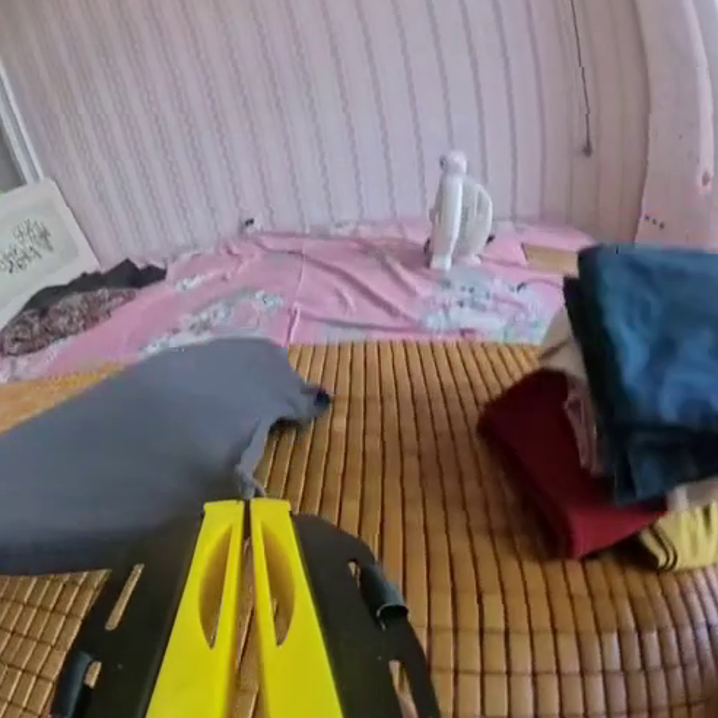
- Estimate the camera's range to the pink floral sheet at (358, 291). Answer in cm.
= 115.3
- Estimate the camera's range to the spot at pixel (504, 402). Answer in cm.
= 57.3
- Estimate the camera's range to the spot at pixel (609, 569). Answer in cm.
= 40.0
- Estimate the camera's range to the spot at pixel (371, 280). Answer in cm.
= 121.0
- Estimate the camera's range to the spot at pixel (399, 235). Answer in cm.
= 165.9
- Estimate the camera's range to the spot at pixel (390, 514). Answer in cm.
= 47.9
